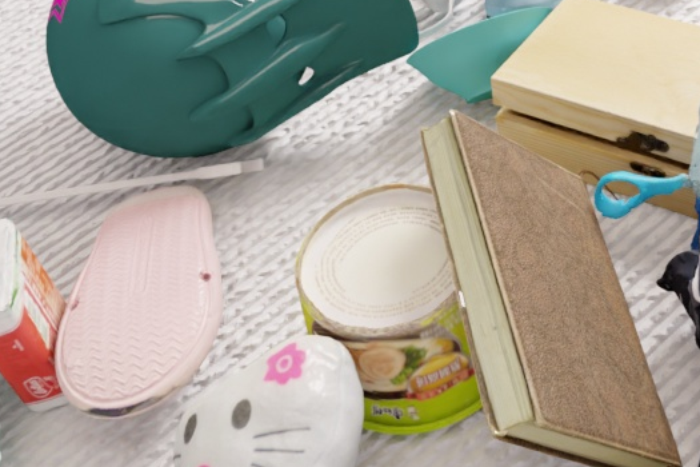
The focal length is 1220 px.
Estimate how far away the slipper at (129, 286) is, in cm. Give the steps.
Edges: (194, 186), (95, 415)
Actual span across the line of sight ≈ 17.1 cm
Span in the image = √((194 − 95)² + (415 − 186)²) = 249 px
Distance = focal length × actual span / span in the image = 1220 × 17.1 / 249 = 83.8 cm
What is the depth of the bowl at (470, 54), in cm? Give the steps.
Edges: (537, 6), (469, 103)
Actual span across the line of sight ≈ 9.2 cm
Span in the image = √((537 − 469)² + (103 − 6)²) = 118 px
Distance = focal length × actual span / span in the image = 1220 × 9.2 / 118 = 95.1 cm
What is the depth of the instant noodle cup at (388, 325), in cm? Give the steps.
Edges: (359, 192), (413, 434)
Actual span across the line of sight ≈ 15.7 cm
Span in the image = √((413 − 359)² + (434 − 192)²) = 248 px
Distance = focal length × actual span / span in the image = 1220 × 15.7 / 248 = 77.2 cm
